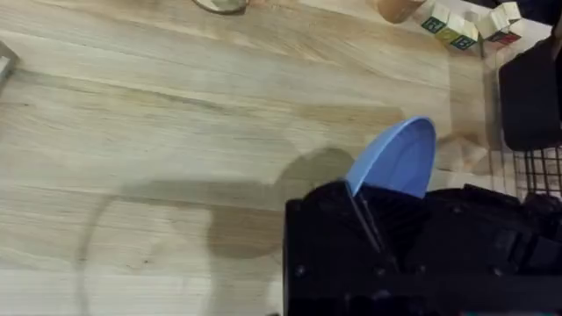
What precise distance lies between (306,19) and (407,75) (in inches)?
7.36

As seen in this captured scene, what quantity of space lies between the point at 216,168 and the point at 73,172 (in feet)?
0.555

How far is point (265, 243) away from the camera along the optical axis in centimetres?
42.7

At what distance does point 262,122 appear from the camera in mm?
452

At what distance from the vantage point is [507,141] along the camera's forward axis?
0.508m

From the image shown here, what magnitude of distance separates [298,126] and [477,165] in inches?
12.38

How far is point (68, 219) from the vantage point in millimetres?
375

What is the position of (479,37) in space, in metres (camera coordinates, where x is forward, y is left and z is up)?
(0.580, -0.364, 0.225)

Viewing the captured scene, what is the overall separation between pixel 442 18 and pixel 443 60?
6.7cm

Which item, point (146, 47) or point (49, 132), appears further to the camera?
point (146, 47)

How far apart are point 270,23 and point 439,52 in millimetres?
299

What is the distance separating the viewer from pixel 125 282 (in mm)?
380

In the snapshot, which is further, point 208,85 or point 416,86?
point 416,86

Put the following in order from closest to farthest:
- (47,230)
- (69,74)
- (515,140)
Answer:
1. (47,230)
2. (69,74)
3. (515,140)

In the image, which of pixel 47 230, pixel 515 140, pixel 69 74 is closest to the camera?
pixel 47 230

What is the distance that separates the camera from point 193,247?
1.325 ft

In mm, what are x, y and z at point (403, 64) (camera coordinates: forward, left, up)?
(528, -206, 160)

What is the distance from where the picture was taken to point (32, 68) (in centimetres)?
39.2

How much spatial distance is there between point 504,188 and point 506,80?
178 millimetres

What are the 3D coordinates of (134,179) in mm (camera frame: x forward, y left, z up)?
(400, 180, -23)

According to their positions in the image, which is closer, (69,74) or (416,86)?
(69,74)

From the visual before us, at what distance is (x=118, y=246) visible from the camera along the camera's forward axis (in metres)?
0.384

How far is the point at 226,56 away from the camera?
1.495 feet
